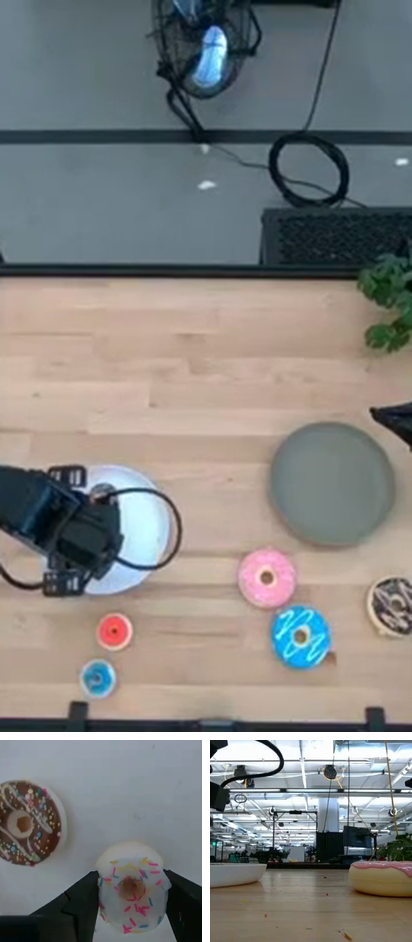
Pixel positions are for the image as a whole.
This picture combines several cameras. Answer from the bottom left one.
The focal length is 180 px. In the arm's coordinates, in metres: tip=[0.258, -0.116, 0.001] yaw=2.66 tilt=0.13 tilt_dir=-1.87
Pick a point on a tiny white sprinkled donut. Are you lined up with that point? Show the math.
Tiny white sprinkled donut: pixel (131, 887)
Where the gripper would land: (128, 874)
Offset right in the image ≈ 0.000 m
Offset up in the image ≈ 0.001 m
Image right, in the arm's axes = (cos(yaw), sin(yaw)) = (cos(2.66), sin(2.66)) = (-0.886, 0.463)
Image up, in the arm's axes = (-sin(yaw), cos(yaw)) = (-0.463, -0.886)
Move = offset right · image right + offset up · image up = 0.000 · (-0.886, 0.463) + 0.001 · (-0.463, -0.886) = (0.000, -0.001) m
Target = tip + move = (0.258, -0.116) + (0.000, -0.001) = (0.258, -0.117) m
Distance to move = √(0.000² + (-0.001)²) = 0.001 m
Lined up (within 0.02 m)? 0.001 < 0.02, so yes
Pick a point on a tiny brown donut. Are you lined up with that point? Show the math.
Tiny brown donut: pixel (23, 822)
Where the gripper would land: (128, 874)
Offset right in the image ≈ -0.057 m
Offset up in the image ≈ 0.032 m
Image right, in the arm's axes = (cos(yaw), sin(yaw)) = (cos(2.66), sin(2.66)) = (-0.886, 0.463)
Image up, in the arm's axes = (-sin(yaw), cos(yaw)) = (-0.463, -0.886)
Move = offset right · image right + offset up · image up = -0.057 · (-0.886, 0.463) + 0.032 · (-0.463, -0.886) = (0.036, -0.055) m
Target = tip + move = (0.258, -0.116) + (0.036, -0.055) = (0.294, -0.171) m
Distance to move = √(0.036² + (-0.055)²) = 0.066 m
Lined up (within 0.02 m)? 0.066 ≥ 0.02, so no
